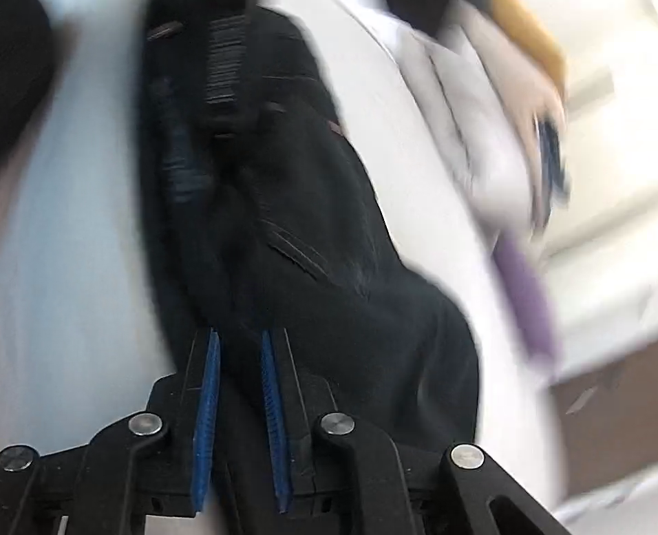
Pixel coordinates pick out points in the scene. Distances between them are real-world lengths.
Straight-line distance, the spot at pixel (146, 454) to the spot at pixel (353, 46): 0.809 m.
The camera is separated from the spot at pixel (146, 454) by 0.072 m.
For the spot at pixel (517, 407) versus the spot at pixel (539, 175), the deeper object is the spot at pixel (539, 175).
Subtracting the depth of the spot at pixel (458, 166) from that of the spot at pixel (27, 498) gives -0.928 m.
